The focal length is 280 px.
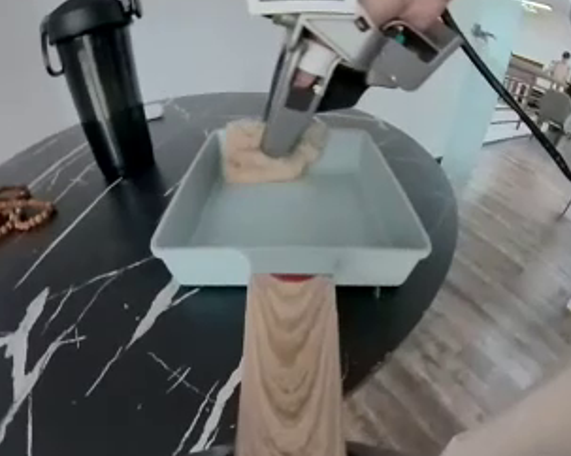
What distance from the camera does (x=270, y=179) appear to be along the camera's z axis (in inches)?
11.44

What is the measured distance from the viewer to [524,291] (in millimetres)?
1088

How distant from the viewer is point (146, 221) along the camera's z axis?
24.8cm

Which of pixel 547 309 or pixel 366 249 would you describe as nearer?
pixel 366 249

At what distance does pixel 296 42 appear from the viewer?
18.9cm

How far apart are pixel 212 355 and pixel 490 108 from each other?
251.7 cm

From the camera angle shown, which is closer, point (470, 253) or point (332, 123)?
point (332, 123)

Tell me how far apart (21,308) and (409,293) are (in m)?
0.29

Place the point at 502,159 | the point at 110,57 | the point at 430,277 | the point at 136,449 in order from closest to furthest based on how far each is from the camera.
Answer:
the point at 136,449, the point at 430,277, the point at 110,57, the point at 502,159

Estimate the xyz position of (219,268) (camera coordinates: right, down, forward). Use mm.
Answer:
(-40, 23, 167)

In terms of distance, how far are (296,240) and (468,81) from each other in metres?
2.00

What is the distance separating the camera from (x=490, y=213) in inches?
62.85

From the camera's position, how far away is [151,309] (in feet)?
0.55

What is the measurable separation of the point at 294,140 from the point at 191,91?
74.0 centimetres

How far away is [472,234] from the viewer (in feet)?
4.65

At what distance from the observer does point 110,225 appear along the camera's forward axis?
247mm

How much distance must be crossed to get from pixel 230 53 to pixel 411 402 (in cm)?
121.8

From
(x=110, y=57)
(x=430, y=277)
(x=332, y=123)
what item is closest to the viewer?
(x=430, y=277)

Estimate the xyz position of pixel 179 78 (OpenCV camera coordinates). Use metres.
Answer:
(-0.303, -0.453, 0.808)

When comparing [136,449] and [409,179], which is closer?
[136,449]

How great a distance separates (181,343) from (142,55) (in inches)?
34.02

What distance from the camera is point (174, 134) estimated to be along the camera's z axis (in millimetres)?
451

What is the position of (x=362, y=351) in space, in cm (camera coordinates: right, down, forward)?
(4.3, 6.7, 14.3)
